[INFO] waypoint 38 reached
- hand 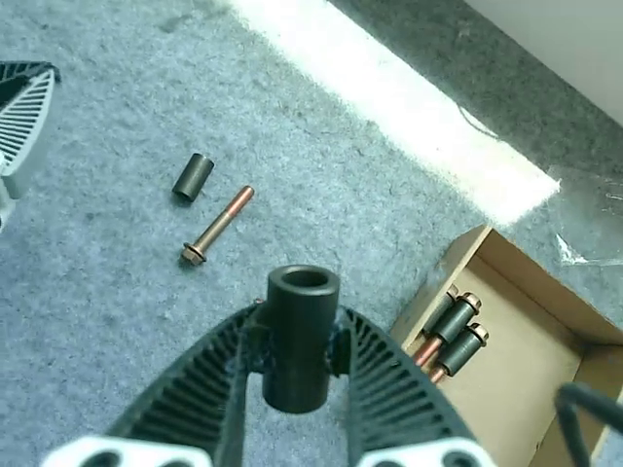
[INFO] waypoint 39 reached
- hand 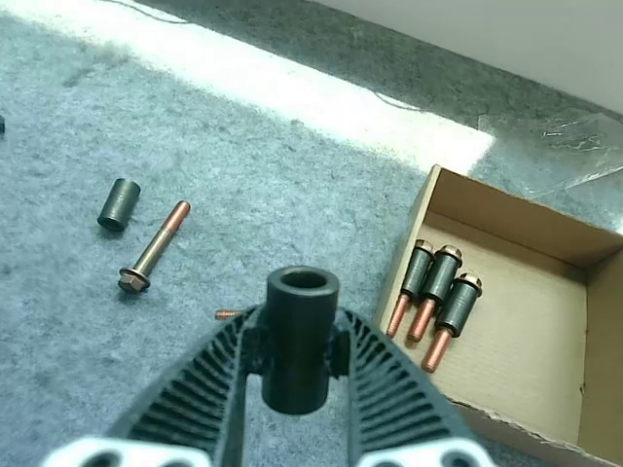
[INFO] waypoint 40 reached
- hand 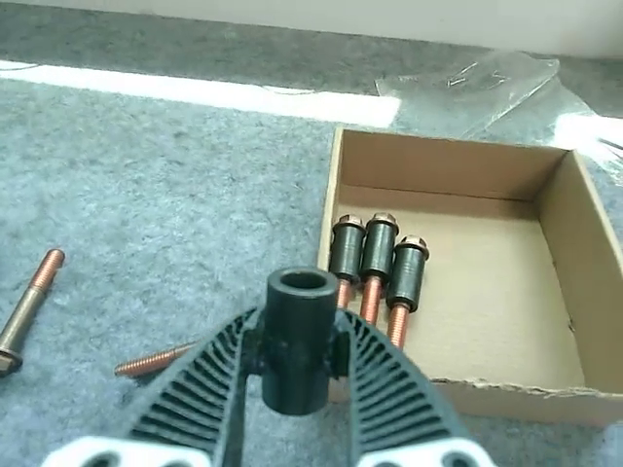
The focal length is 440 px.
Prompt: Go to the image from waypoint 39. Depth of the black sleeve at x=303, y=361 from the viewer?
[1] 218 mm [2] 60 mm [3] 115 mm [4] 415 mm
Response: [3] 115 mm

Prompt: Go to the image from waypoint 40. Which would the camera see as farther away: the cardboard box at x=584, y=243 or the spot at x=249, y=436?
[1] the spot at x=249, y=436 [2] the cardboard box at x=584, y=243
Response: [2] the cardboard box at x=584, y=243

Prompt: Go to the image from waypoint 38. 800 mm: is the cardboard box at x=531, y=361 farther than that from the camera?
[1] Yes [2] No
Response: [2] No

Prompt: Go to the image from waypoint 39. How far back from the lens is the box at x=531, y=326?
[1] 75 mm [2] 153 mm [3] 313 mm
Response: [3] 313 mm

